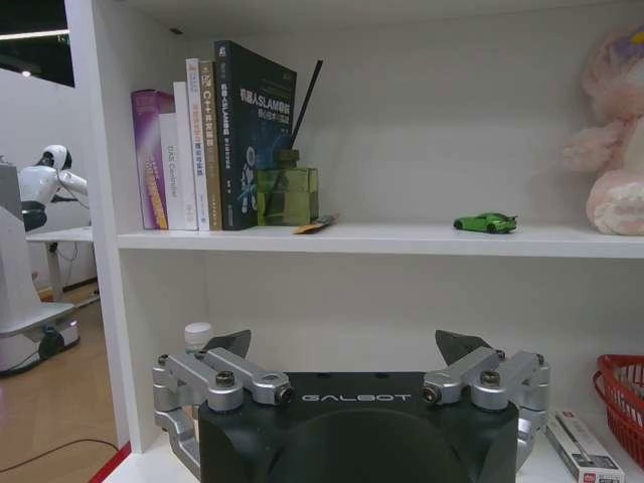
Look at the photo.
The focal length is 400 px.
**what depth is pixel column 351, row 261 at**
73.6 cm

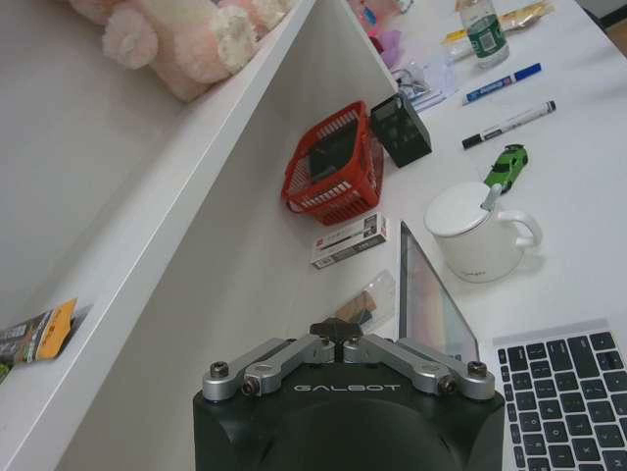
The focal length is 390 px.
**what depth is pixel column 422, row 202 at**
64.7 cm

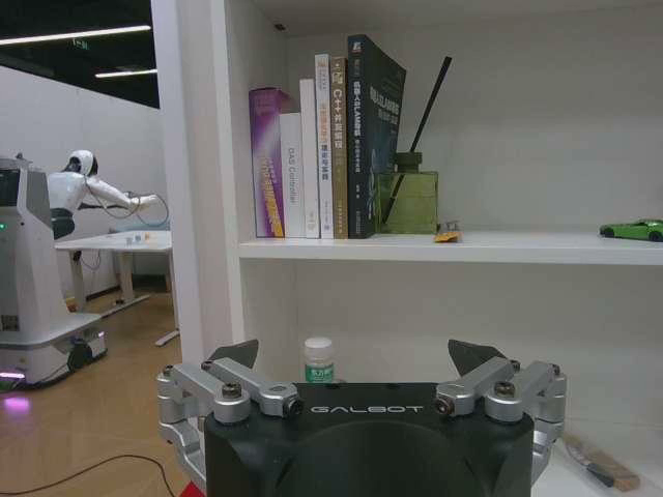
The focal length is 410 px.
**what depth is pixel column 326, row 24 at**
64.5 cm

